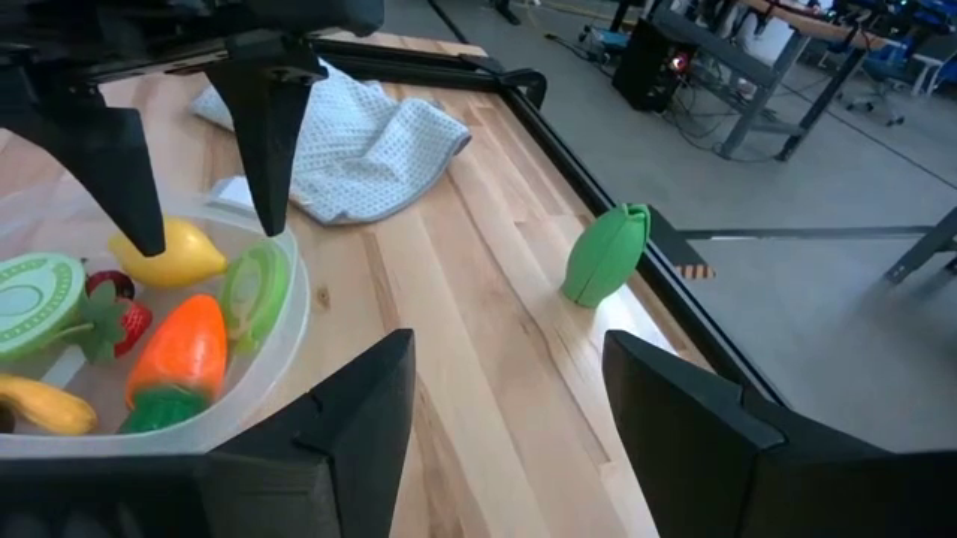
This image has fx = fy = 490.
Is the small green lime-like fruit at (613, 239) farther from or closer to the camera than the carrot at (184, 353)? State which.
farther

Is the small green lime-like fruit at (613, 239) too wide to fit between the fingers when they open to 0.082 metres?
no

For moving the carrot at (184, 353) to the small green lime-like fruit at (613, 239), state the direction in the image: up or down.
up

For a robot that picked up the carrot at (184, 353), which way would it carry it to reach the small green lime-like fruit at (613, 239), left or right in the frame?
right

